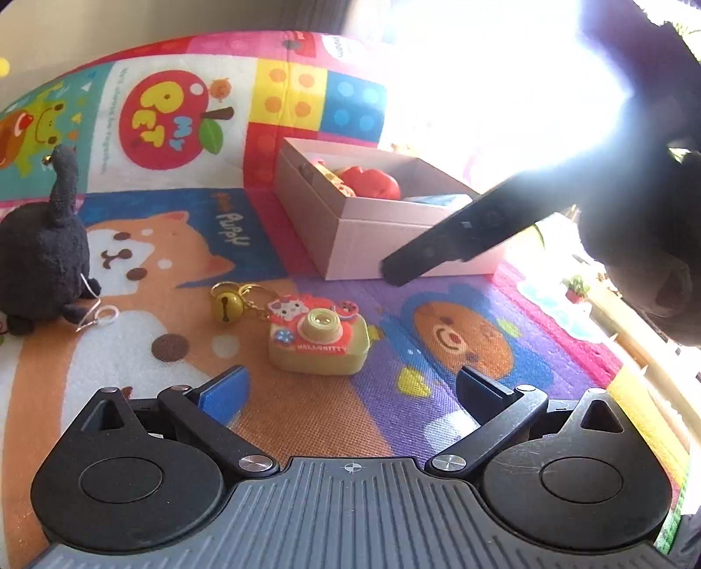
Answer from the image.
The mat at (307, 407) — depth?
6.1 in
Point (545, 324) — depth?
10.7 in
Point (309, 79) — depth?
14.7 in
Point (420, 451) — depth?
5.7 in
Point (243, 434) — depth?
5.2 in
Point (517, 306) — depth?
11.4 in
